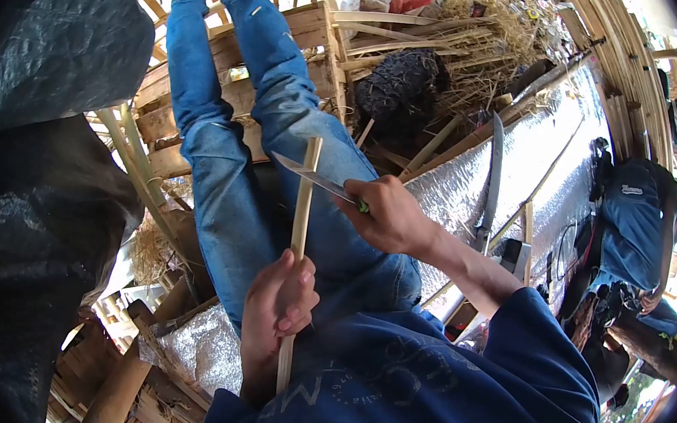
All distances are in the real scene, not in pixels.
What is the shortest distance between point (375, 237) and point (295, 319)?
116 millimetres

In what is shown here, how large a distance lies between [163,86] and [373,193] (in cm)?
64.4

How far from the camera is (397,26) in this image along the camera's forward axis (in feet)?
2.588

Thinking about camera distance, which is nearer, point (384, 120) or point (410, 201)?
point (410, 201)

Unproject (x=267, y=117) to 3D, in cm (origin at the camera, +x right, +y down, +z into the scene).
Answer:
(-11.1, -14.6, 36.1)

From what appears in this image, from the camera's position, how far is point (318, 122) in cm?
36.8

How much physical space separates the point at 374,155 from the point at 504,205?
505 mm

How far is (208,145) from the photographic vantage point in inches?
13.33

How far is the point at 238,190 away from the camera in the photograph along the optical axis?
13.85 inches

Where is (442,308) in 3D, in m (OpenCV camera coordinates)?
(0.241, 0.228, 0.516)

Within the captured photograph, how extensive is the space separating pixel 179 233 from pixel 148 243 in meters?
0.336

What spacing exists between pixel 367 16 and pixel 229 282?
92.4cm

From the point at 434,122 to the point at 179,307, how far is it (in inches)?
45.99

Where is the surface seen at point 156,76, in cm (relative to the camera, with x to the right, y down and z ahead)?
(-48.3, -35.1, 45.6)

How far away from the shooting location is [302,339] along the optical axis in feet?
0.969

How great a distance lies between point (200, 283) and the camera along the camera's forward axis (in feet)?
1.968

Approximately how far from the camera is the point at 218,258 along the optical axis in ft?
1.083

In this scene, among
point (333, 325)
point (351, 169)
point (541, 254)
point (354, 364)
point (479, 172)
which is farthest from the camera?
point (541, 254)

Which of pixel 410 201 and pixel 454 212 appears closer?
pixel 410 201

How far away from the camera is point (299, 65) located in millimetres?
386

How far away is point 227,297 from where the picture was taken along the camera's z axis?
0.340m

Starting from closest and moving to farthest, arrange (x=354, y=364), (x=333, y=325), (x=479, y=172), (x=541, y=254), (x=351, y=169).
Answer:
(x=354, y=364)
(x=333, y=325)
(x=351, y=169)
(x=479, y=172)
(x=541, y=254)
